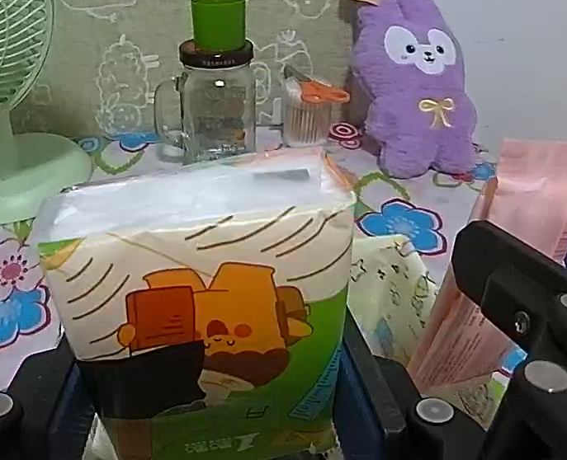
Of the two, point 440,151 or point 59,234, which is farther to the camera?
point 440,151

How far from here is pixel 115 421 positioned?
0.310 ft

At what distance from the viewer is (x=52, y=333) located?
348mm

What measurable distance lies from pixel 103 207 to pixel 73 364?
3.2 centimetres

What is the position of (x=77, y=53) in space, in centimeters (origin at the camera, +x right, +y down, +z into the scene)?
(-24.6, -21.2, 54.9)

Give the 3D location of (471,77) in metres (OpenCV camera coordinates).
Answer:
(0.274, -0.209, 0.669)

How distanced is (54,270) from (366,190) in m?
0.472

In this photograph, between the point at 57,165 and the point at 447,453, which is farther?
the point at 57,165

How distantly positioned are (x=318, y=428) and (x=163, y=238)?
0.061 metres

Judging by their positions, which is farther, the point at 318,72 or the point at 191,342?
the point at 318,72

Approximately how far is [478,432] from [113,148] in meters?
0.575

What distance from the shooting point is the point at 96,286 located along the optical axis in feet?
0.252

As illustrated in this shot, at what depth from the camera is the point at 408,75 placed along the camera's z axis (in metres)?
0.526

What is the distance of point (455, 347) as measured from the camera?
147mm

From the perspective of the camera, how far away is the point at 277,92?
0.629 metres

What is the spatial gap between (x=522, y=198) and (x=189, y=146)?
41.2 centimetres

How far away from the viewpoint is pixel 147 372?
3.46 inches

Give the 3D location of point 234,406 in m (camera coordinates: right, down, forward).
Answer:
(-0.009, 0.036, 0.098)

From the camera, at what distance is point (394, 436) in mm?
76

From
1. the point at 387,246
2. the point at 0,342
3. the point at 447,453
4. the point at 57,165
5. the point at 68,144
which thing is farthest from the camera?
the point at 68,144

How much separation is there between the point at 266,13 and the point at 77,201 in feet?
1.801

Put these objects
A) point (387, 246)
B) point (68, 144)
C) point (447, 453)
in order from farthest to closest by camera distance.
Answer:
point (68, 144)
point (387, 246)
point (447, 453)

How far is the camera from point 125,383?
89 millimetres
